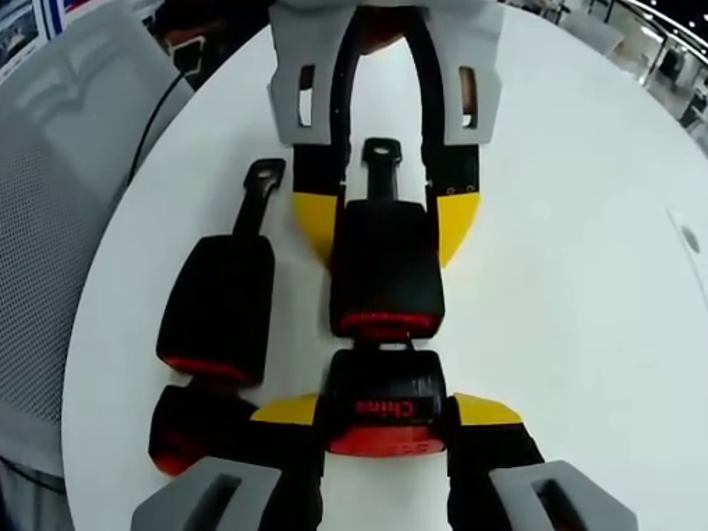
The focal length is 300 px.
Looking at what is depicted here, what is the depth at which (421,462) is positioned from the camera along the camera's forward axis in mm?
120

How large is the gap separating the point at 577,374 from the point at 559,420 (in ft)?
0.104

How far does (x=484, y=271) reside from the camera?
6.75 inches

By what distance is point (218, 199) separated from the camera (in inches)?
8.01

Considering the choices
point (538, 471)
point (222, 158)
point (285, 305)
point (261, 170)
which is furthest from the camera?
point (222, 158)

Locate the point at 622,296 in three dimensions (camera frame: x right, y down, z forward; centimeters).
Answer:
(20.4, 2.6, 15.7)

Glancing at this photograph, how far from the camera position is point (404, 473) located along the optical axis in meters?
0.117

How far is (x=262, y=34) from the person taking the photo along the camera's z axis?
0.433m

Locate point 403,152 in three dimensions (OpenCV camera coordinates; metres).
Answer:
(0.039, -0.091, 0.226)

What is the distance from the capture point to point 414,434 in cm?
10.1

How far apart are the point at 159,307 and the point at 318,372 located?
0.112 meters

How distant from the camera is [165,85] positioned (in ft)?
0.884

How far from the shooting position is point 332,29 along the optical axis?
0.089m

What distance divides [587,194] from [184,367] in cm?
33.3

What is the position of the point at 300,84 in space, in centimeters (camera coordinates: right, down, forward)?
(-2.4, -7.6, 10.7)

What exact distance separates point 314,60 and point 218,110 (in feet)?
0.777

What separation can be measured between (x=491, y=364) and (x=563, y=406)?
5.7 centimetres

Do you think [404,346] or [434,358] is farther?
[404,346]

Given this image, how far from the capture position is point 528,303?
159 millimetres

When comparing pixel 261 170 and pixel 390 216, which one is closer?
pixel 390 216

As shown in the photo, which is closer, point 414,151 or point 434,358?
point 434,358

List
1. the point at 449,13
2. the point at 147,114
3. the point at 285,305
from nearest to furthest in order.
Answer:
1. the point at 449,13
2. the point at 285,305
3. the point at 147,114

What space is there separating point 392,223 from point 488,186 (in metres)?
0.108
